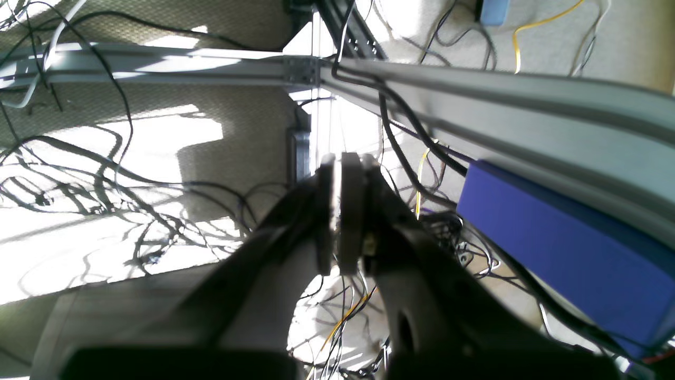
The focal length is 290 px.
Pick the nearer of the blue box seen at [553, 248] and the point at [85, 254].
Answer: The blue box seen at [553, 248] is closest.
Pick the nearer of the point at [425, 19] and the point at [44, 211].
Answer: The point at [44, 211] is closest.
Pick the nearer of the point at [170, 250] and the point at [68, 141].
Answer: The point at [68, 141] is closest.
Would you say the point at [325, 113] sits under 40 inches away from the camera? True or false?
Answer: true
